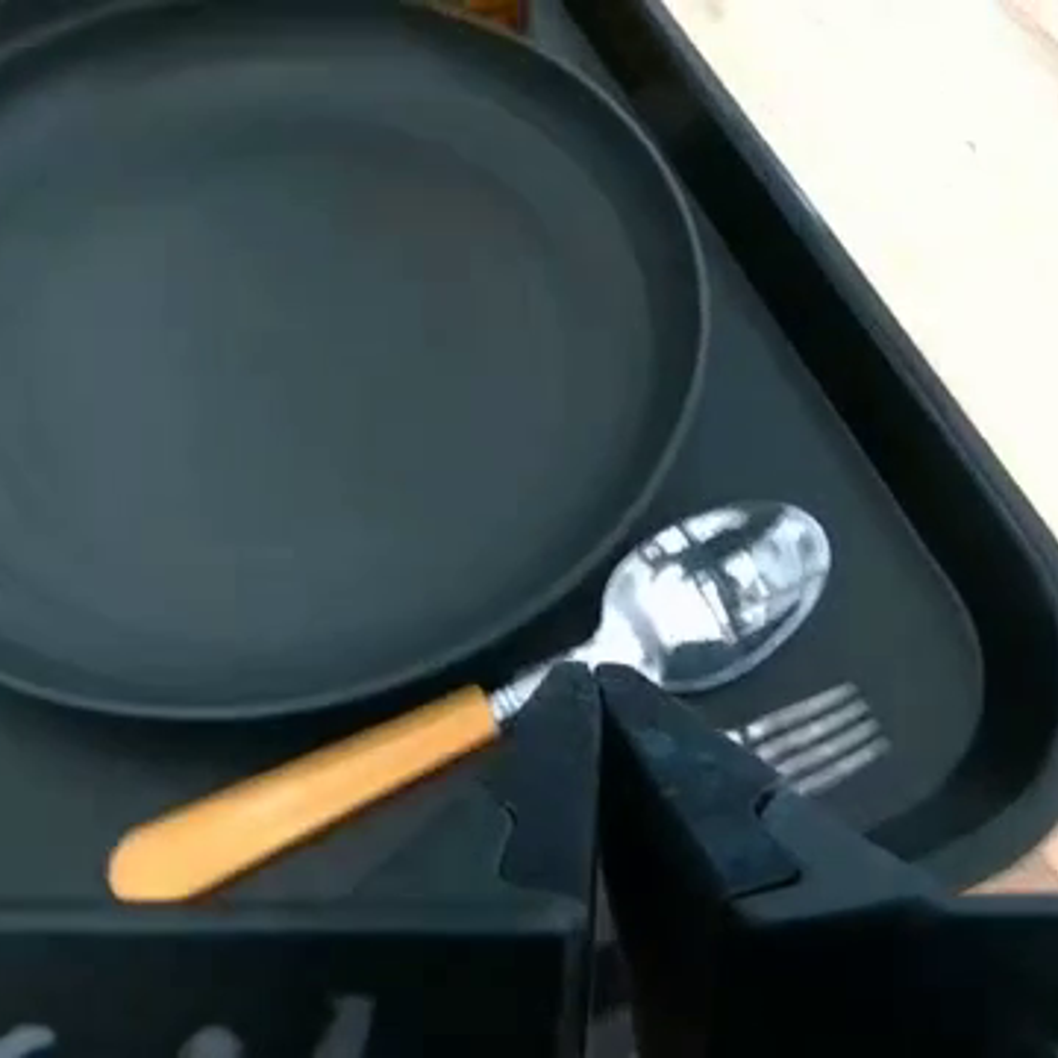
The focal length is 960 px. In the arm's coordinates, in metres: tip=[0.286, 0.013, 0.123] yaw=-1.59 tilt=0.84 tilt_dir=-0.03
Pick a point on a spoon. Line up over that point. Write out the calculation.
Spoon: at (715, 589)
Where the gripper would land: (545, 870)
Error right in the picture ≈ 0.042 m
Error up in the picture ≈ 0.063 m
Picture right, in the arm's axes = (cos(yaw), sin(yaw)) = (cos(-1.59), sin(-1.59)) = (-0.019, -1.000)
Picture up, in the arm's axes = (-sin(yaw), cos(yaw)) = (1.000, -0.019)
Move = error right × picture right + error up × picture up = 0.042 × (-0.019, -1.000) + 0.063 × (1.000, -0.019) = (0.062, -0.043) m
Goal = tip + move = (0.286, 0.013) + (0.062, -0.043) = (0.348, -0.030) m
Length of the move = √(0.062² + (-0.043)²) = 0.075 m
Lined up before the move (within 0.02 m)? 0.075 ≥ 0.02, so no
